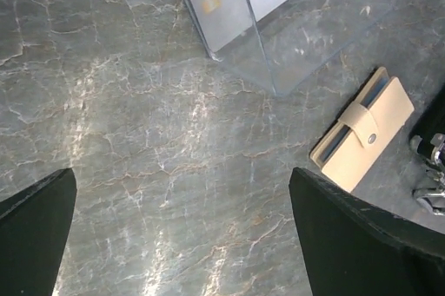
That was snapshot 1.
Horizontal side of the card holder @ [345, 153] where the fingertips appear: left
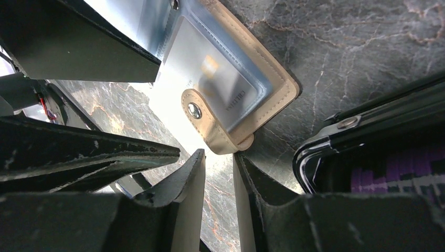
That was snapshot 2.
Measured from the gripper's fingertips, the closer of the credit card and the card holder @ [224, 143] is the card holder.
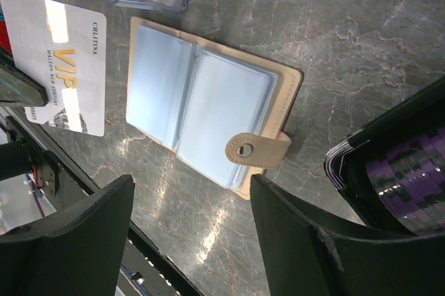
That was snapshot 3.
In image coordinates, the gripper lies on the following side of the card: right.
